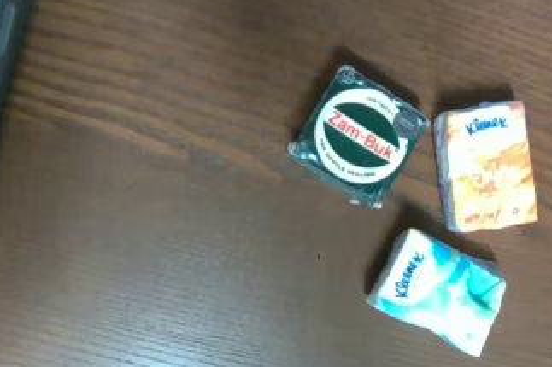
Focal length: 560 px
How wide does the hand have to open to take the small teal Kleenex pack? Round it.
5 centimetres.
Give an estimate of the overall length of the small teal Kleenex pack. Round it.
7 centimetres.
